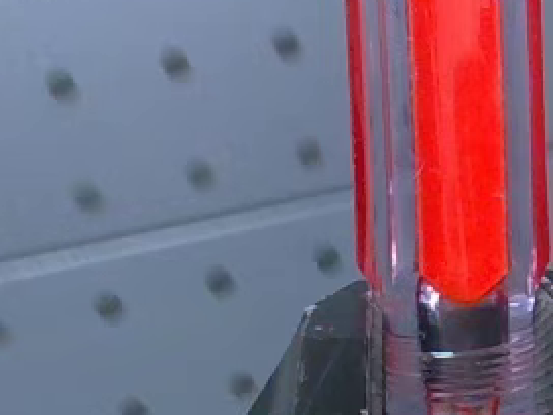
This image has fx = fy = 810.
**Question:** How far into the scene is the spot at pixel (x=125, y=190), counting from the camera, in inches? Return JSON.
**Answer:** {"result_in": 7.4}

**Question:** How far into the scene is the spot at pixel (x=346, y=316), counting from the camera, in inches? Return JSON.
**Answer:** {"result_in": 3.6}

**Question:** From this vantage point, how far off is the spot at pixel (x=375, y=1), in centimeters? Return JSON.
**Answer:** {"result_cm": 9.4}

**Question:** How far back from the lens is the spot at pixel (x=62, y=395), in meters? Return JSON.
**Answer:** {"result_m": 0.191}

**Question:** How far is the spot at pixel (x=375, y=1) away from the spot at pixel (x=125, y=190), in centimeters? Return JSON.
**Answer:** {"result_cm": 10.7}

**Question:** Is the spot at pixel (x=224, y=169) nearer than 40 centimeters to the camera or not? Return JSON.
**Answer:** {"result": true}

